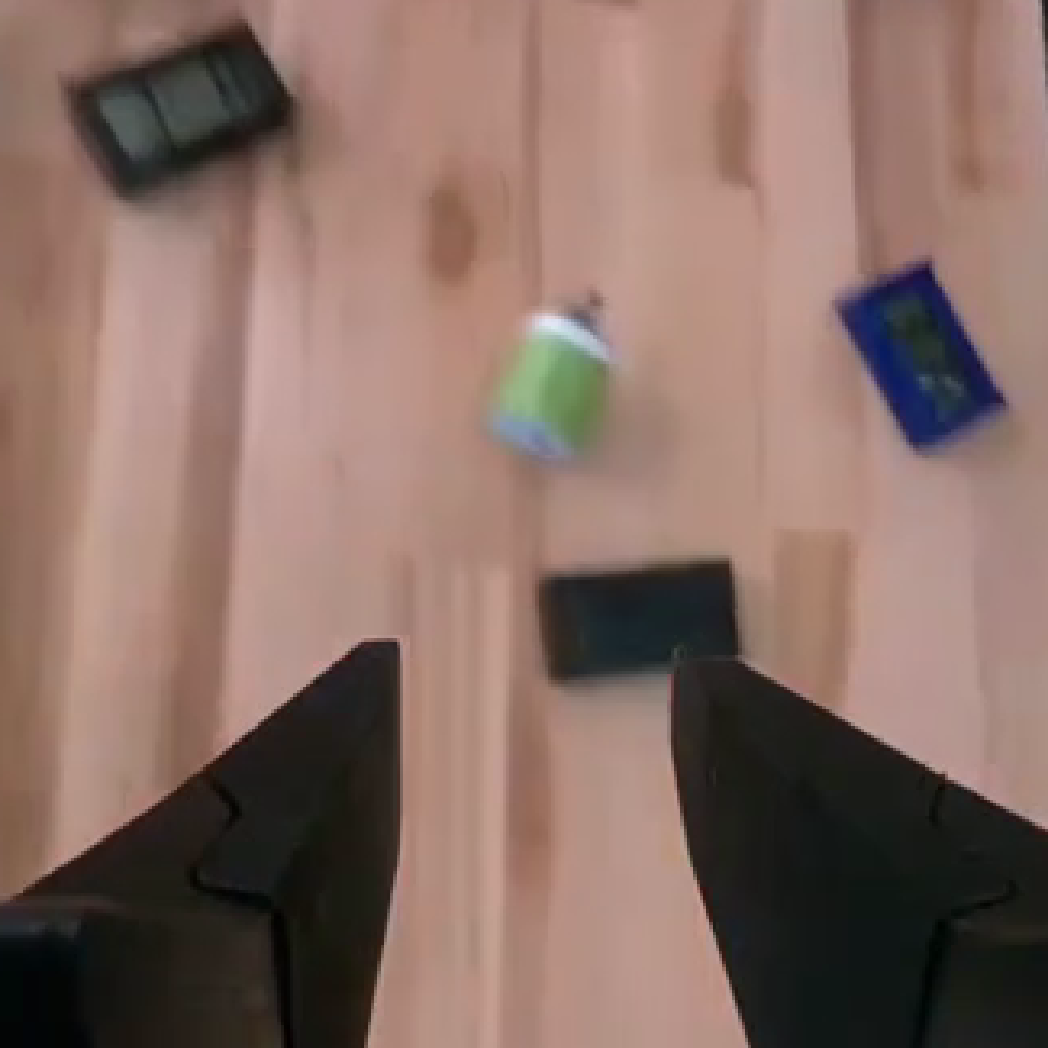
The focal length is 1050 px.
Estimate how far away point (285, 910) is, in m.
0.062
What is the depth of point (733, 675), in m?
0.096
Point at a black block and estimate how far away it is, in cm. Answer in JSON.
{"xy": [640, 620], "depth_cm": 32.7}
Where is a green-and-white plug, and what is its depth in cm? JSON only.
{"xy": [553, 388], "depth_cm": 31.9}
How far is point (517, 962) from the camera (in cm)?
31.3
